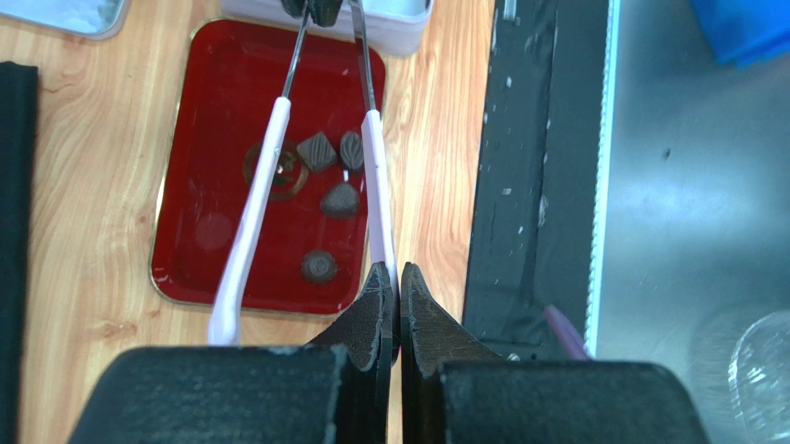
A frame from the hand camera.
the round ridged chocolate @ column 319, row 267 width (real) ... 3.0 centimeters.
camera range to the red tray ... 34.9 centimeters.
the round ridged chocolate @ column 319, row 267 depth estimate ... 33.7 centimeters.
